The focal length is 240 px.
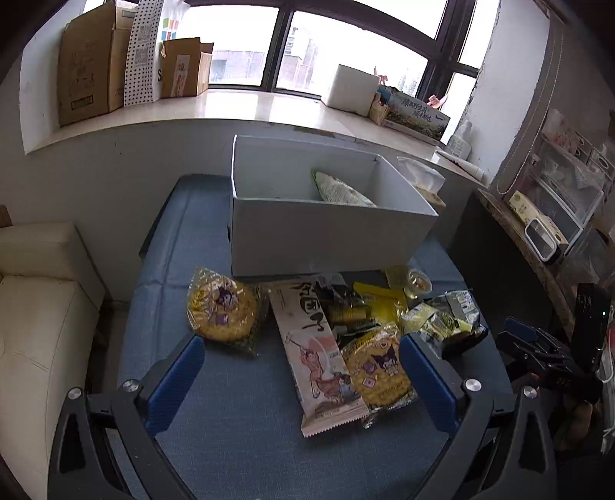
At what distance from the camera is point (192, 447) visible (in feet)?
0.509

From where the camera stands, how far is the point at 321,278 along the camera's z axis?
0.330 meters

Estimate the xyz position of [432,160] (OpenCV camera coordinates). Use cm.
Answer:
(36.1, -29.4, 54.2)

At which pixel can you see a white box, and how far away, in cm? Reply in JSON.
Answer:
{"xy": [330, 239], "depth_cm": 28.9}

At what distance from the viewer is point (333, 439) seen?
19.1 cm

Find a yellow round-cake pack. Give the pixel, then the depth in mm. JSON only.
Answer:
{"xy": [221, 309], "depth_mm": 245}

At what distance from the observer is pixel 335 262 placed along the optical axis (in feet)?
1.082

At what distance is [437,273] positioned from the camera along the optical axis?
406 millimetres

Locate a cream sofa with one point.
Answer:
(34, 307)

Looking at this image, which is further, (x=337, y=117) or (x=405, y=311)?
(x=337, y=117)

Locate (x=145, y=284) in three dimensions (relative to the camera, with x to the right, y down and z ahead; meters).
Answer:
(-0.205, 0.024, 0.258)

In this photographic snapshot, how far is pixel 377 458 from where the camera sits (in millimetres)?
181

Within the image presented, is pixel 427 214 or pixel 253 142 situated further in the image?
pixel 253 142

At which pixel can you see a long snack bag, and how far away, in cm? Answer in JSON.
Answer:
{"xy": [341, 190], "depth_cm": 39.1}

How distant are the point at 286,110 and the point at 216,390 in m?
0.620

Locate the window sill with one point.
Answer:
[246, 103]

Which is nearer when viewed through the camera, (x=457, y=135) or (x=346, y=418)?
(x=346, y=418)

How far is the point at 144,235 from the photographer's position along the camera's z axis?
1.778 feet

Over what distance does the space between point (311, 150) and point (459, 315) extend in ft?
1.204

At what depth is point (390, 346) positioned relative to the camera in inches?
9.29

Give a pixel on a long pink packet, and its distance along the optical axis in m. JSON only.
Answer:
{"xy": [316, 353], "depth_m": 0.233}

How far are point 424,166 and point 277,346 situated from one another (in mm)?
466

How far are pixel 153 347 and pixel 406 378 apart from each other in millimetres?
280
